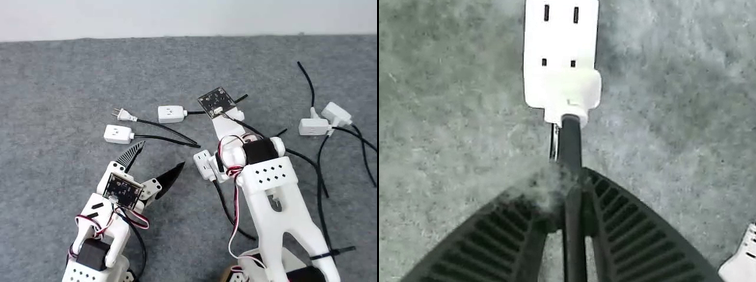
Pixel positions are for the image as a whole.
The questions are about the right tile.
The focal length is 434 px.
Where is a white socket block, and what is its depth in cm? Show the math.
Position in the image: (562, 50)
Edge pixels: (525, 48), (595, 51)
Apparent size = sqrt((595 - 525)^2 + (51 - 48)^2) = 70 px
Actual size: about 2.9 cm
Distance = focal length * actual size / apparent size = 434 * 2.9 / 70 = 18.0 cm
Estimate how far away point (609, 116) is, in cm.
20.4
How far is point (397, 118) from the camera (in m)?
0.197
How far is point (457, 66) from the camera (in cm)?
19.6
